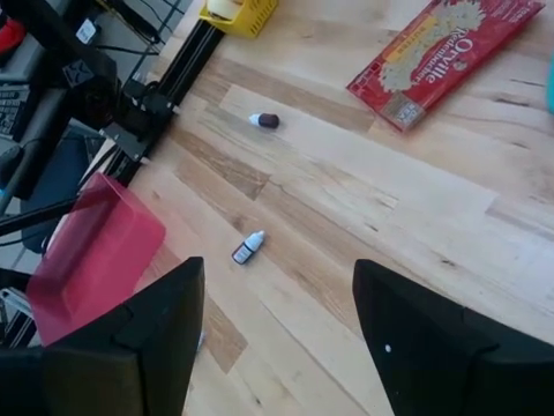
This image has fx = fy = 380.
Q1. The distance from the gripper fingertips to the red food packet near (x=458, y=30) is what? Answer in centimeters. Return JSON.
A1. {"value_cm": 39.3}

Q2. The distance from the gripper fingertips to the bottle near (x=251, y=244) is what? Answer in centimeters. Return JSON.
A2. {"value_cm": 34.0}

